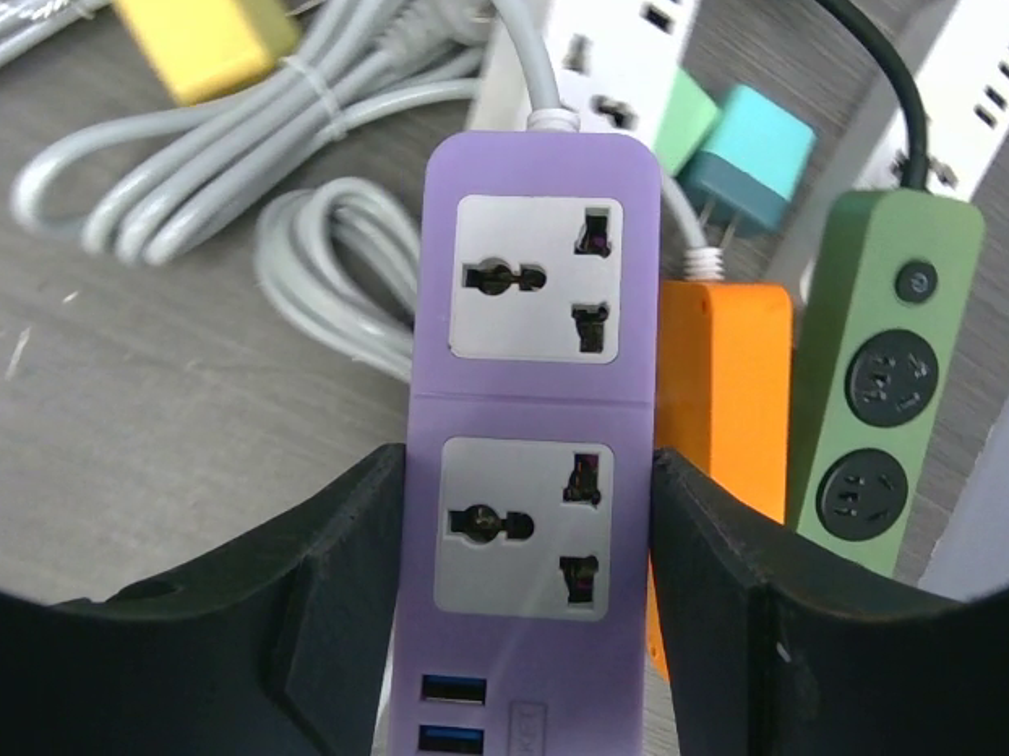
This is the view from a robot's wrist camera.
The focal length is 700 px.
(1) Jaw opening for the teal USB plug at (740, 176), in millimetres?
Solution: about 42mm
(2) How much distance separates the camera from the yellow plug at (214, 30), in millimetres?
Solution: about 219mm
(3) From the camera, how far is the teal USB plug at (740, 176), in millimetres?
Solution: about 270mm
